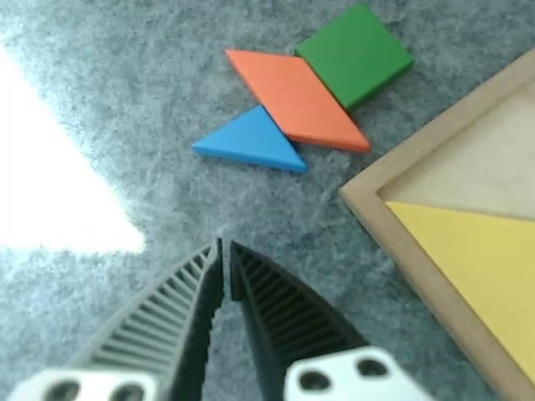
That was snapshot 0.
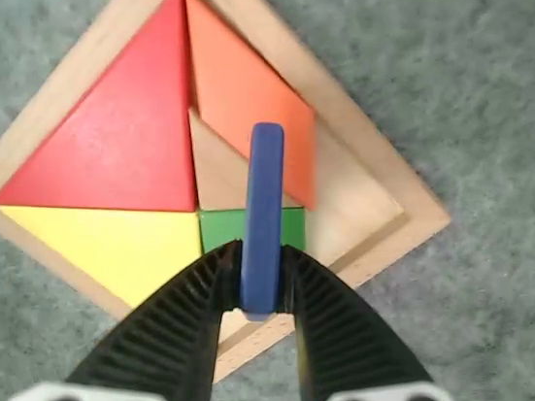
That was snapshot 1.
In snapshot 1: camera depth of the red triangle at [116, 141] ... 5.8 inches
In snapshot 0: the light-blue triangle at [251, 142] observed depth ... 5.4 inches
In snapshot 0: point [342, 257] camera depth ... 5.4 inches
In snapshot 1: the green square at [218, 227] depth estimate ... 6.3 inches
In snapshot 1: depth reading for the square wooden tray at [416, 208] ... 6.0 inches
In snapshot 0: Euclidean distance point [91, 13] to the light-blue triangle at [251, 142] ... 3.7 inches
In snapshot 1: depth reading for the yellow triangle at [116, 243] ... 6.7 inches
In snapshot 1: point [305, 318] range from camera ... 3.9 inches
